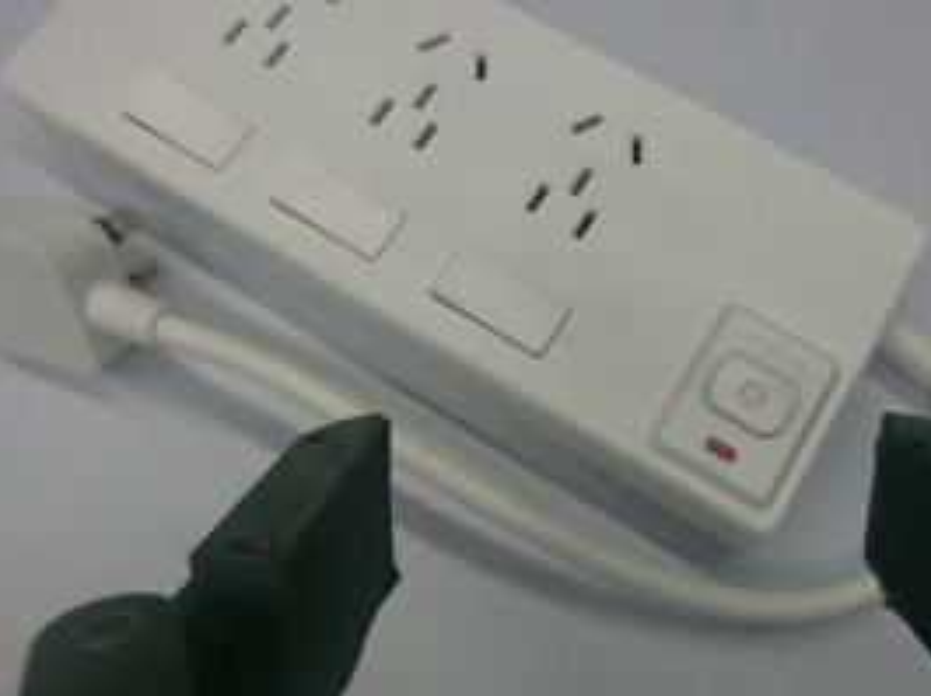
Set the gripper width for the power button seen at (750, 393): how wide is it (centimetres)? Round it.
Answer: 2
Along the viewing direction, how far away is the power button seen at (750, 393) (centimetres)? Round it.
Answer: 16
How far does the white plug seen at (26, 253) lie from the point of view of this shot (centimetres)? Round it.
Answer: 16
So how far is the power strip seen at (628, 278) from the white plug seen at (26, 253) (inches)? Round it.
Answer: 5
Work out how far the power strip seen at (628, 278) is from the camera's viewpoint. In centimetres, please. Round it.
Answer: 17
